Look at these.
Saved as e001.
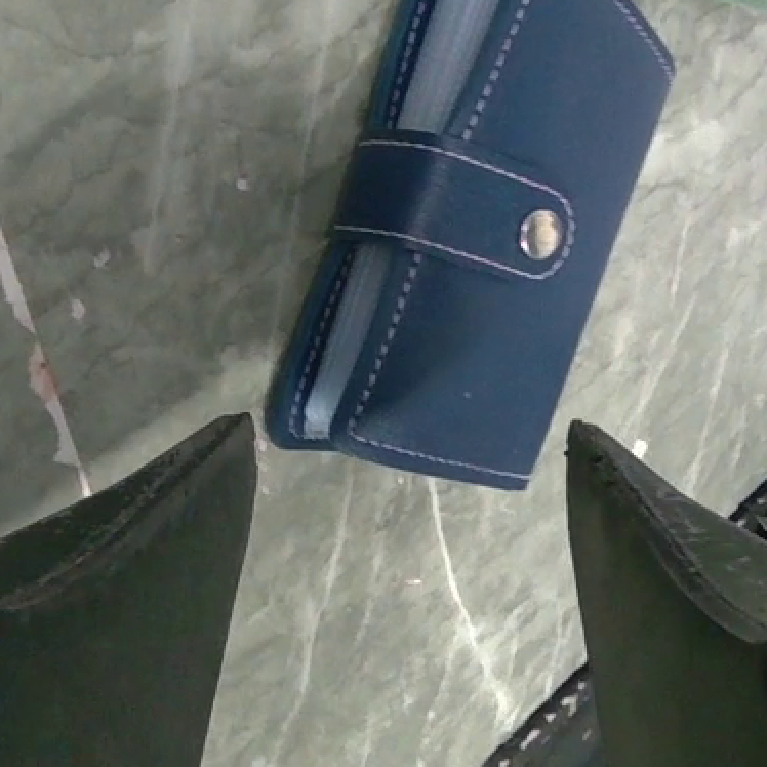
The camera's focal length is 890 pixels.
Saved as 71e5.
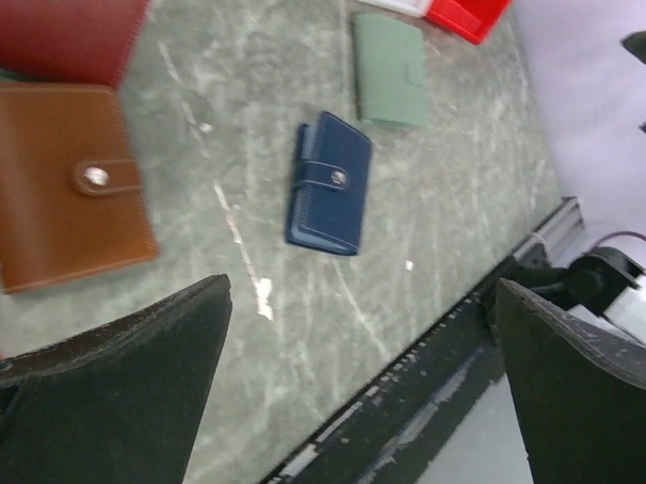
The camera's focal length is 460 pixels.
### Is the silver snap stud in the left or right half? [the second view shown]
Left

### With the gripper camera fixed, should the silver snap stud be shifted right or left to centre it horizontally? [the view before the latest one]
Left

